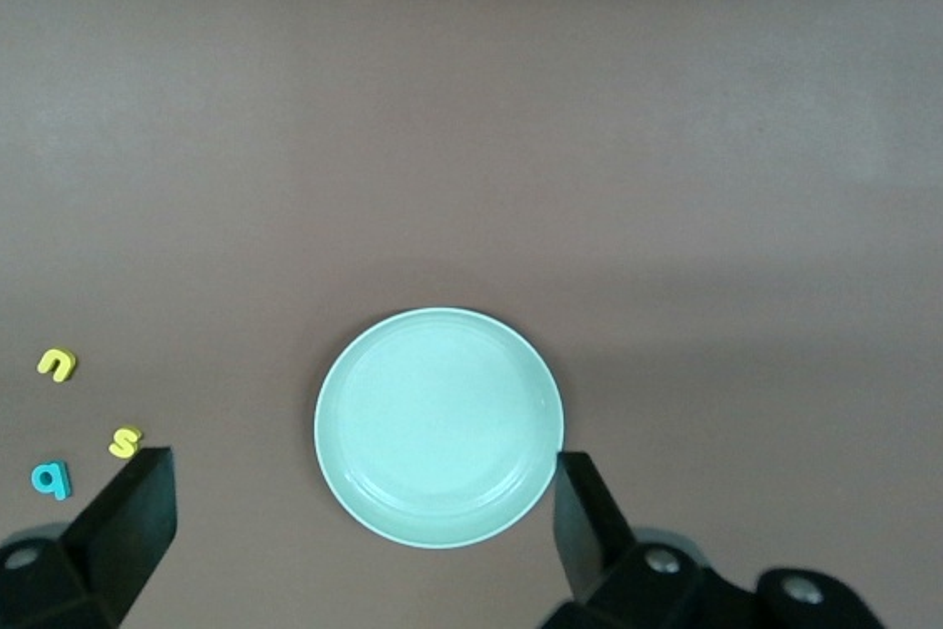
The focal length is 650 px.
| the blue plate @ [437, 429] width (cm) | 19.8 |
